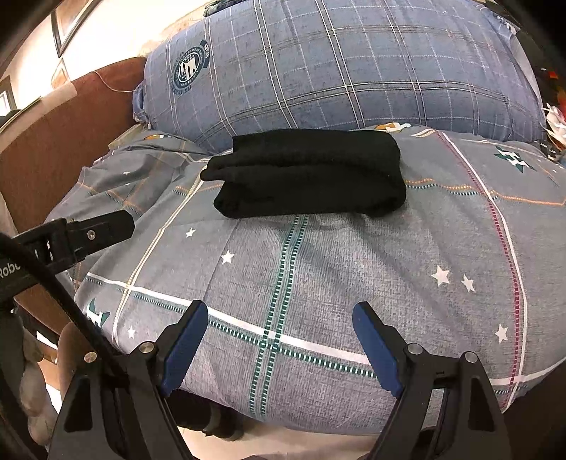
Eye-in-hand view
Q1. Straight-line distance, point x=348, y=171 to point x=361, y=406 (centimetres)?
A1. Approximately 19.1 centimetres.

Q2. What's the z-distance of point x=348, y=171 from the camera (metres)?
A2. It's 0.175 metres away.

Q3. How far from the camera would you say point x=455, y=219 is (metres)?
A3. 0.167 metres from the camera.

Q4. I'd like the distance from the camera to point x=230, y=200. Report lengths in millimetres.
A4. Depth: 246 millimetres.

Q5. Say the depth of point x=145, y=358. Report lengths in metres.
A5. Depth: 0.064 metres.

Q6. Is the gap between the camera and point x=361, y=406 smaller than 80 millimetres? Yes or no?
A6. No.

